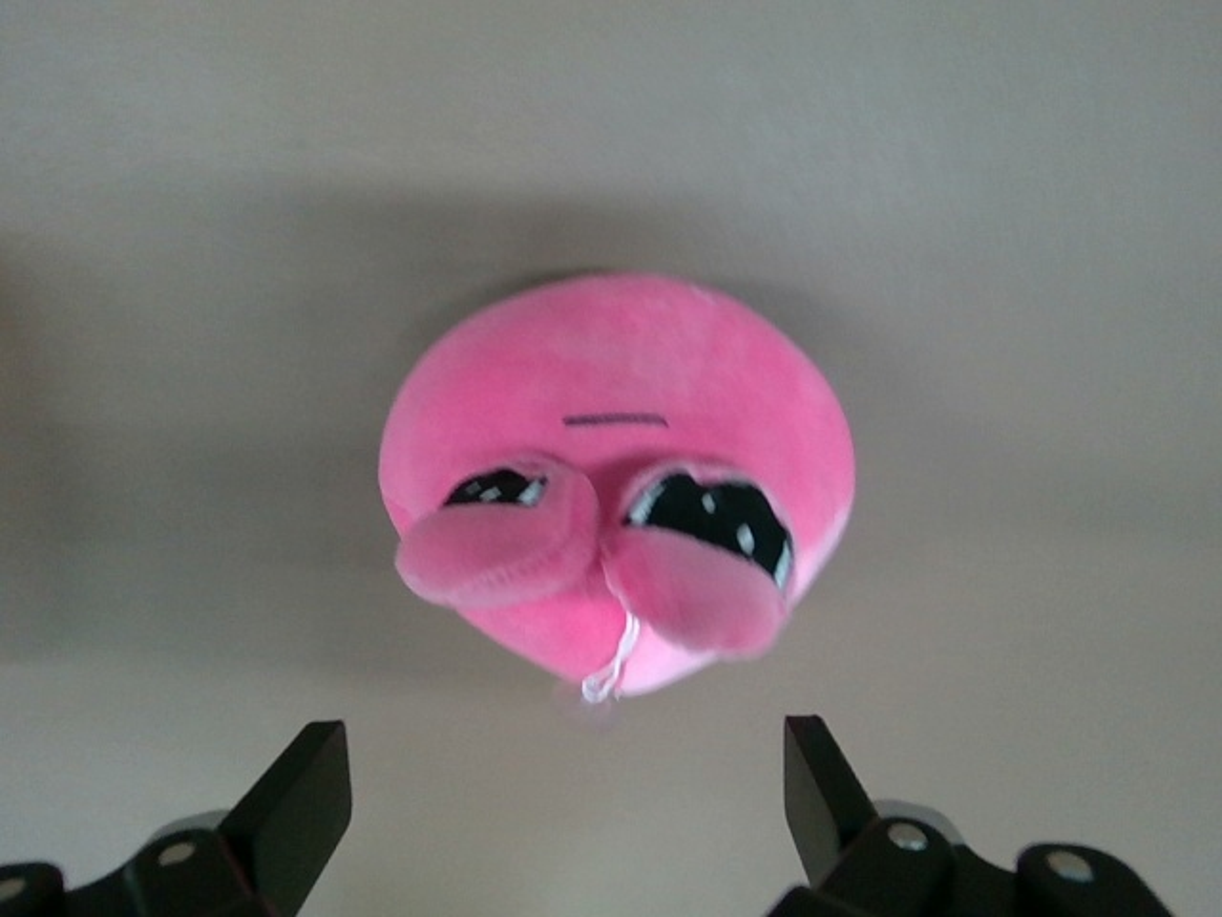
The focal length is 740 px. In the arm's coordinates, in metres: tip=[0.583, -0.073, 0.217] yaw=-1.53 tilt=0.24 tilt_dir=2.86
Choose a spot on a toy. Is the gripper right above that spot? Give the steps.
Toy: at (611, 480)
Where the gripper would land: (595, 577)
Offset right in the picture ~ 0.004 m
Offset up in the picture ~ 0.024 m
Picture right, in the arm's axes = (cos(yaw), sin(yaw)) = (cos(-1.53), sin(-1.53)) = (0.041, -0.999)
Picture up, in the arm's axes = (-sin(yaw), cos(yaw)) = (0.999, 0.041)
Move = offset right * picture right + offset up * picture up = 0.004 * (0.041, -0.999) + 0.024 * (0.999, 0.041) = (0.024, -0.003) m
Goal = tip + move = (0.583, -0.073) + (0.024, -0.003) = (0.607, -0.076) m
Distance to move = sqrt(0.024**2 + (-0.003)**2) = 0.024 m
Lined up (within 0.02 m)? 0.024 >= 0.02, so no
